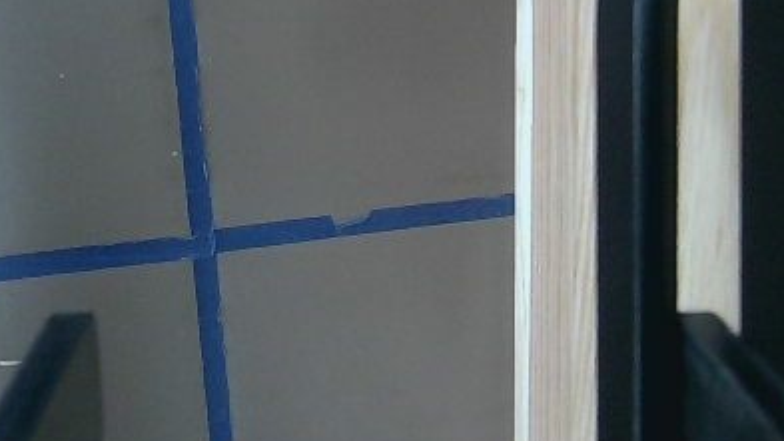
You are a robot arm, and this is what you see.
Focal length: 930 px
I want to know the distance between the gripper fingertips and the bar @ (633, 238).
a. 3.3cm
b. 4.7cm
b. 4.7cm
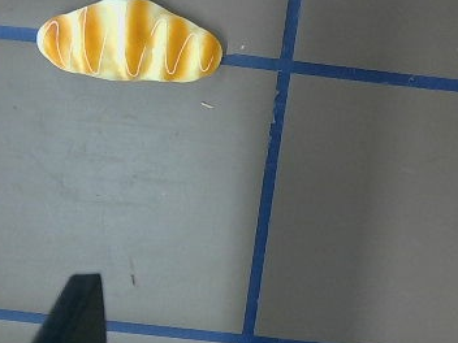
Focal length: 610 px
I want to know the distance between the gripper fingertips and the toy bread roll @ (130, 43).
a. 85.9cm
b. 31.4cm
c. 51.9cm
b. 31.4cm
